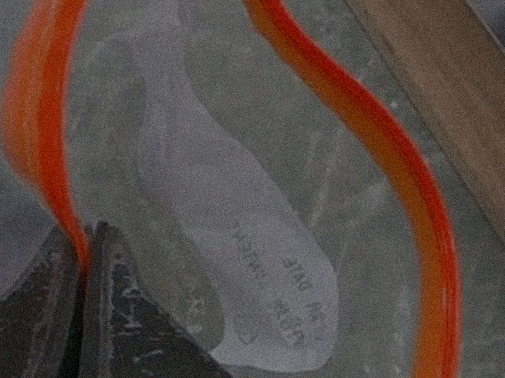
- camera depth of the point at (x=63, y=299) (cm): 10.3
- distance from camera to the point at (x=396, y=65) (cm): 48.4
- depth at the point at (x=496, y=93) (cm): 49.0
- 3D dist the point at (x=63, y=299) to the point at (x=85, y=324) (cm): 0.7
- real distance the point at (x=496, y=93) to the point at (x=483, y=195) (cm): 6.5
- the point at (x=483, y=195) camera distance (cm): 46.6
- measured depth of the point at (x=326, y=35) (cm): 48.7
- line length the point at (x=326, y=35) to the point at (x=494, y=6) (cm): 10.7
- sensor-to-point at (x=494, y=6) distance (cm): 51.3
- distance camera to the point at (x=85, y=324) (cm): 9.8
